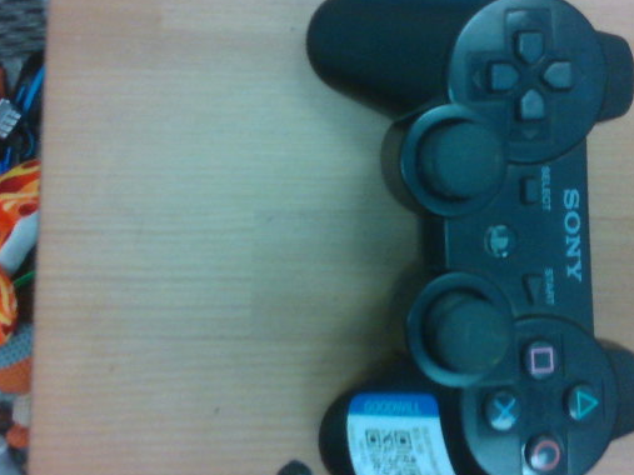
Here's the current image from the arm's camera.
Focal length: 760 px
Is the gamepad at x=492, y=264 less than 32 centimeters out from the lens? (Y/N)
Y
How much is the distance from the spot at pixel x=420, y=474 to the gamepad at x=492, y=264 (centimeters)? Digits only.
6.2
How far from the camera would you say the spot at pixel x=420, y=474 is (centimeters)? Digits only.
21.5
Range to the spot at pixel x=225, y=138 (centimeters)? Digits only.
24.5
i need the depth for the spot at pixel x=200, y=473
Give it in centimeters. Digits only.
24.9
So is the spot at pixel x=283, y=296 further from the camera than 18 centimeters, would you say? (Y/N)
Y
